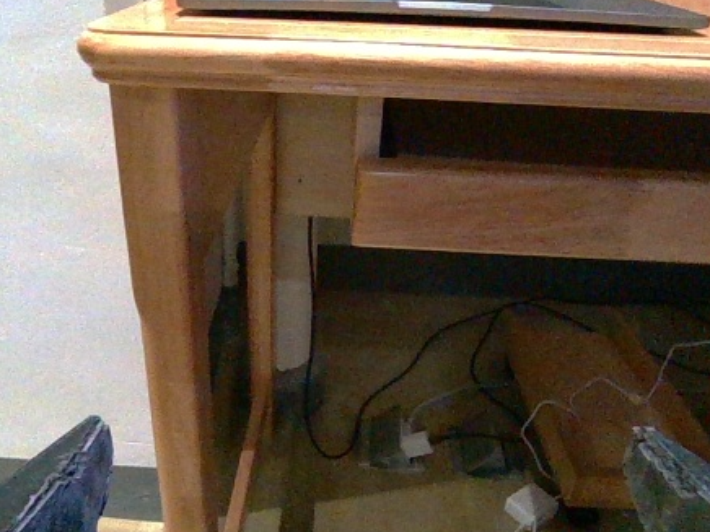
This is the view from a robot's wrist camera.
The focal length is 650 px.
Measured from the camera, the farther of the small white adapter at 533,508 and the square desk leg at 189,145 is the small white adapter.
To fit around the small white adapter at 533,508, the fingers should spread 2 inches.
